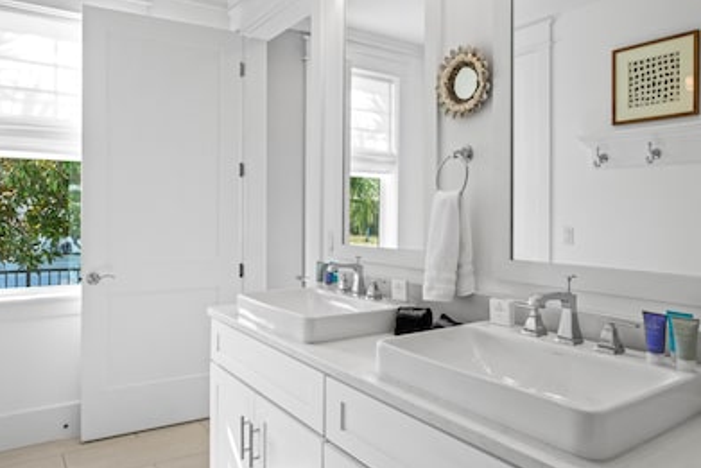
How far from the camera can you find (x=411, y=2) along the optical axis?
1.91 meters

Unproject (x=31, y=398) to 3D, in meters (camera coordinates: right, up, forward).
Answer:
(-1.73, -0.89, 2.91)

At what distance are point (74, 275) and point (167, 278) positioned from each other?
1.98 ft

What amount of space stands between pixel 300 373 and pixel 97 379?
1824mm

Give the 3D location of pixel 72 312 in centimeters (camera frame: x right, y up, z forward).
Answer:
(-157, -44, 302)

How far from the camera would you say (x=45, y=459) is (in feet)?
8.96

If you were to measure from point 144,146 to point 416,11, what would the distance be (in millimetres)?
1779

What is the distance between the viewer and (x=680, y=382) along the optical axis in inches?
40.0

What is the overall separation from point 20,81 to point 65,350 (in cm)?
150

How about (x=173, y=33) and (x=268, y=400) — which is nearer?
(x=268, y=400)

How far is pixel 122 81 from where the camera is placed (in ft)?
9.43

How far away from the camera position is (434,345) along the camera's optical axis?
140 cm

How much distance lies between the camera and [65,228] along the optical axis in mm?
3095

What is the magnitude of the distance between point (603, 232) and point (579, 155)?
0.21m

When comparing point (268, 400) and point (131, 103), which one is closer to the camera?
point (268, 400)

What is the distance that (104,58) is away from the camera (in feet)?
9.27

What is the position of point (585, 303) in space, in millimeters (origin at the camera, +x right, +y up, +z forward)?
(599, -176, 1385)

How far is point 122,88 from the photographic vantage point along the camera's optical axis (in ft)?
9.44

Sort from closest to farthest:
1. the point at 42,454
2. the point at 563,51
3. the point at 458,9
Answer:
the point at 563,51
the point at 458,9
the point at 42,454

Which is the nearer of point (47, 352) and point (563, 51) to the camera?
point (563, 51)

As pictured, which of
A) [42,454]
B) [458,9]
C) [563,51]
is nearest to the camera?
[563,51]

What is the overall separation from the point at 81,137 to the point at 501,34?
2.33 meters

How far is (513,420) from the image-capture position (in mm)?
973
